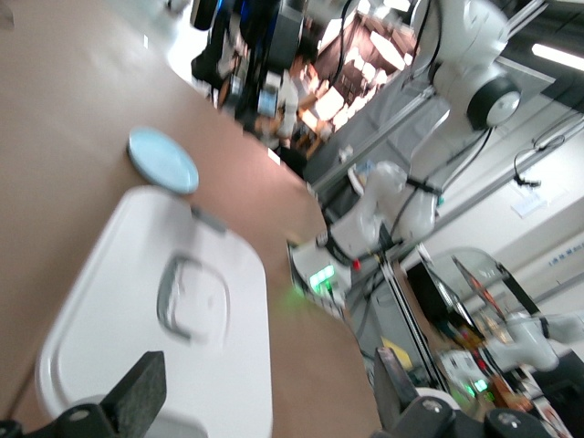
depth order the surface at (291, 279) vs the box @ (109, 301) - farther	the surface at (291, 279)
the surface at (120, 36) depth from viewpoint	114.9 centimetres
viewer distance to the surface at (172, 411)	30.6 centimetres
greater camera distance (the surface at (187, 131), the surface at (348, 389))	the surface at (187, 131)
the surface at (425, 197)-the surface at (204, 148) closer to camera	the surface at (425, 197)
